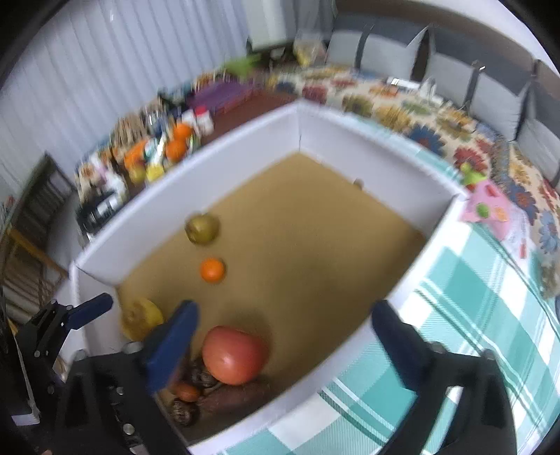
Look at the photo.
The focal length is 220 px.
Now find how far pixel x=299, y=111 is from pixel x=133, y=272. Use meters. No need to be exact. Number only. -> 0.41
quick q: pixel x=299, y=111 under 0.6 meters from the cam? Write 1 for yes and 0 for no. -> 1
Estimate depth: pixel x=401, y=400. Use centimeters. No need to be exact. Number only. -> 17
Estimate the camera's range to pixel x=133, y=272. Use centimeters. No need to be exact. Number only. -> 31
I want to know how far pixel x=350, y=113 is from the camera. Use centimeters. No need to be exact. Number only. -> 71
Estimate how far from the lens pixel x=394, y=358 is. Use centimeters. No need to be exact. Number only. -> 8
